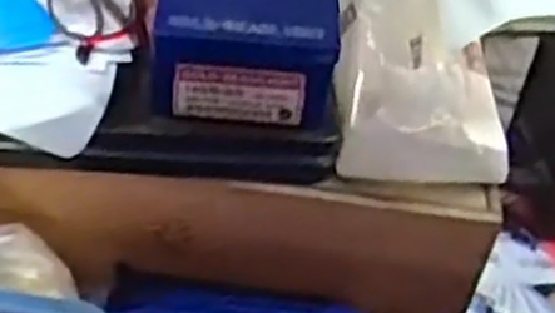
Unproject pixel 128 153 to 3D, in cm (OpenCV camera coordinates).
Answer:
(-7.8, -0.2, 51.9)

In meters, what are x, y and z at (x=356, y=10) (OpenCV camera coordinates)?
(0.044, -0.081, 0.559)

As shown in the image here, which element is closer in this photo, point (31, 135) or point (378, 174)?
point (31, 135)

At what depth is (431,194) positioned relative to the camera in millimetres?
540

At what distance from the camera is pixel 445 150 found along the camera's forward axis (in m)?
0.519

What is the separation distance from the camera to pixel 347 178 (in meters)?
0.539

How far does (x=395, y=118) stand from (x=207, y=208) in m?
0.110

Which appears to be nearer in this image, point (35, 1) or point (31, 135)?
point (31, 135)

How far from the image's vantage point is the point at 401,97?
51.0cm

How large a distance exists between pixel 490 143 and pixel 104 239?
21.6 centimetres

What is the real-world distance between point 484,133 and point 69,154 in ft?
0.696

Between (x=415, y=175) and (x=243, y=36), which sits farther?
(x=415, y=175)

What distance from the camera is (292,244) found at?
21.75 inches

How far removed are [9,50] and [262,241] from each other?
0.564 ft

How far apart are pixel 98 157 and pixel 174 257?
3.48 inches

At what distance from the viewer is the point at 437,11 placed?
0.521m

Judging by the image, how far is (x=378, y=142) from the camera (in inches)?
20.82

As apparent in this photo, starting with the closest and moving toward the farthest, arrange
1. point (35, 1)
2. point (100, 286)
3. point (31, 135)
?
point (31, 135)
point (35, 1)
point (100, 286)

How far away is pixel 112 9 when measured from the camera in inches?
20.88

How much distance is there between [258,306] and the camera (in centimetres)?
56.4

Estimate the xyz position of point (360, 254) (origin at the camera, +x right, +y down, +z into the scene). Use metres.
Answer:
(0.044, 0.053, 0.551)

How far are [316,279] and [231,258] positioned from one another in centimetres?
5.0

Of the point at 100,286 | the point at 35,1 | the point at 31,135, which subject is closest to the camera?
the point at 31,135
